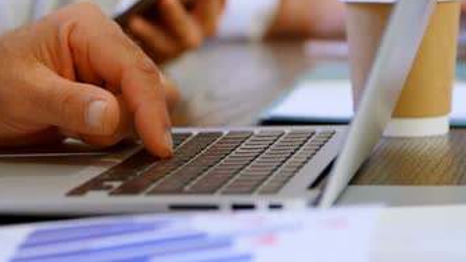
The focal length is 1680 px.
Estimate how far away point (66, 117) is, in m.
1.025
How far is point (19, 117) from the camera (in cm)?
106.1
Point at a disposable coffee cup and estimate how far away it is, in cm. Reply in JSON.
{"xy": [430, 58], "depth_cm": 114.6}
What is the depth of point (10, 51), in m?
1.071
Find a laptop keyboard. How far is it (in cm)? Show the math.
Pixel: (214, 164)
Edges: (69, 194), (332, 135)
Apparent span = √((332 - 69)² + (194 - 135)²) = 270 px
Actual span ≈ 15.8 cm
Distance = focal length · actual span / apparent span = 1680 · 15.8 / 270 = 98.3 cm
